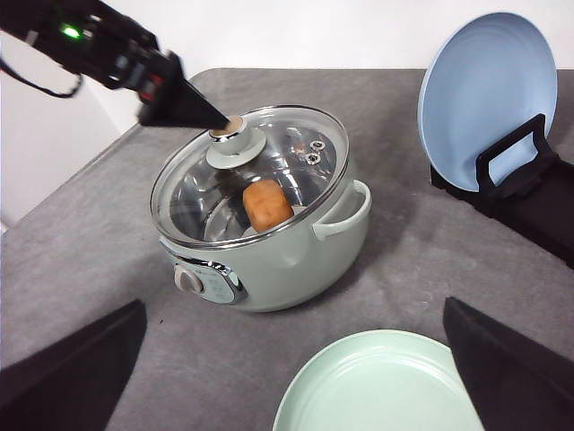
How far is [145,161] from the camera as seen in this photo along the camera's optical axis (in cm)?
83.0

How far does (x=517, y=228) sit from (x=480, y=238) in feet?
0.133

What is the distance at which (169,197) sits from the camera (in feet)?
1.593

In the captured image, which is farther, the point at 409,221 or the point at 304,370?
the point at 409,221

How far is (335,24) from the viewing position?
0.816 meters

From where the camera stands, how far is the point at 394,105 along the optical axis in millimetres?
717

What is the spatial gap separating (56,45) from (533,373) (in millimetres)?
377

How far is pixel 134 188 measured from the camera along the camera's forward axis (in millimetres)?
769

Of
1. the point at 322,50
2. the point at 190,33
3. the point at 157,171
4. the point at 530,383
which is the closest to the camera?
the point at 530,383

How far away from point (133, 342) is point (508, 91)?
1.739ft

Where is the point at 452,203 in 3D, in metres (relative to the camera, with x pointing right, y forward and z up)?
(0.203, 0.524, 0.014)

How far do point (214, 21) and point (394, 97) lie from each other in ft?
1.648

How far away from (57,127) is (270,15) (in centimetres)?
97.4

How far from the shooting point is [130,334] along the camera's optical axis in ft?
0.343

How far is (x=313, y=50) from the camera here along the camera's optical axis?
886mm

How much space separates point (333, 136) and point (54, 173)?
1358 millimetres

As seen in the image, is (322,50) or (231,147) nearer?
(231,147)

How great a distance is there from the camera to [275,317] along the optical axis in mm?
478

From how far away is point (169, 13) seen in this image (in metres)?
1.022

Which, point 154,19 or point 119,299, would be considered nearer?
point 119,299

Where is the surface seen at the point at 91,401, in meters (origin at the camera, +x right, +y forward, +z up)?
(-0.045, 0.090, -0.041)

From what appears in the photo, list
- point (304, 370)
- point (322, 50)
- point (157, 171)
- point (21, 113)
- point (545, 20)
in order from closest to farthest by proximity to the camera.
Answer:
1. point (304, 370)
2. point (545, 20)
3. point (157, 171)
4. point (322, 50)
5. point (21, 113)

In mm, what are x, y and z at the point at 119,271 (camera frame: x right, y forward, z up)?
(-264, 615, -86)
